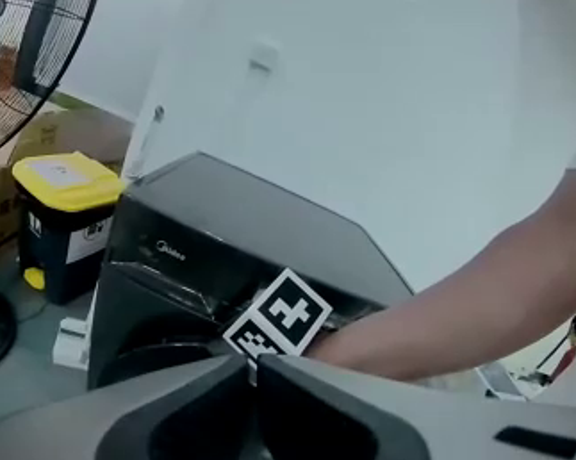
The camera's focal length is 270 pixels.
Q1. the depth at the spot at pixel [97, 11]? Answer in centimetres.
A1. 95.1 centimeters

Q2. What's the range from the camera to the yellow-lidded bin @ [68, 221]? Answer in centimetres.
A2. 74.3 centimeters

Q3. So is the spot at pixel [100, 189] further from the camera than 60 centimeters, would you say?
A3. Yes

